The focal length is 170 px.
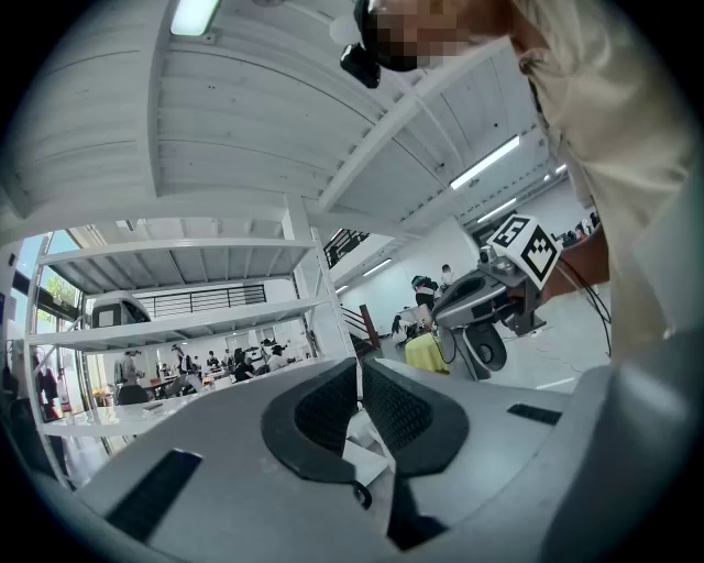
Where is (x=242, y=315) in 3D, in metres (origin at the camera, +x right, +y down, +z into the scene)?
(-0.569, 0.175, 0.736)

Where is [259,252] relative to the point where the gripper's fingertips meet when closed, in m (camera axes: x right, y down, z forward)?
(-0.653, -0.241, 0.903)

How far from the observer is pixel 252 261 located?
1068 mm

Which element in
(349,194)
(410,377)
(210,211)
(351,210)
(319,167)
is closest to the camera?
(410,377)

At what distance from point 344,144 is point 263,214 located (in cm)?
120.2

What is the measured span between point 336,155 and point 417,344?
230.8 cm

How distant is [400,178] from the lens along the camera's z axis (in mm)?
2356

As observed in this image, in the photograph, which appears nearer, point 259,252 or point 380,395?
point 380,395

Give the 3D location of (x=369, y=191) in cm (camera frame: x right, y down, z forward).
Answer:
(21.3, -139.9, 243.4)

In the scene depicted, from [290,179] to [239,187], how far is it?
1.956ft

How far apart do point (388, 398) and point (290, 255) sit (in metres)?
1.29

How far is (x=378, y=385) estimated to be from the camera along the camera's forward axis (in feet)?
0.29

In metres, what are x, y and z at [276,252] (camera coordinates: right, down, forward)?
(-0.559, -0.199, 1.105)

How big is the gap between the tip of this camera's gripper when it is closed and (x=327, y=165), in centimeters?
217.6

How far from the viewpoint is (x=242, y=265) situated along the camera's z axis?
3.483ft

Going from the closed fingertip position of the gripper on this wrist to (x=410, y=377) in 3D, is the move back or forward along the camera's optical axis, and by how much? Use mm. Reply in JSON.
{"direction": "back", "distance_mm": 31}

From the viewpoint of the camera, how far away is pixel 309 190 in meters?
1.99

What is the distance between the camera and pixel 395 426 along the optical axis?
7.0 cm

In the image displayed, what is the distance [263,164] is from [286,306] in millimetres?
1514

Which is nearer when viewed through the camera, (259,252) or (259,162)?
(259,252)

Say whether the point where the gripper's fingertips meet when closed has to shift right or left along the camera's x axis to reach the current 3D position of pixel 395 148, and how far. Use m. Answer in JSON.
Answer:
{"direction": "right", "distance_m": 0.501}

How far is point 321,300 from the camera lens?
105.6 cm

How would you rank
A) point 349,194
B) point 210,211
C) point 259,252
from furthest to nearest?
1. point 349,194
2. point 210,211
3. point 259,252

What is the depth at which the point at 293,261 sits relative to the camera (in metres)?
1.32

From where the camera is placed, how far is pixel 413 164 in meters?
2.11

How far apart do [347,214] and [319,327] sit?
1.95 meters

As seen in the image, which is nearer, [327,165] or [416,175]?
[327,165]
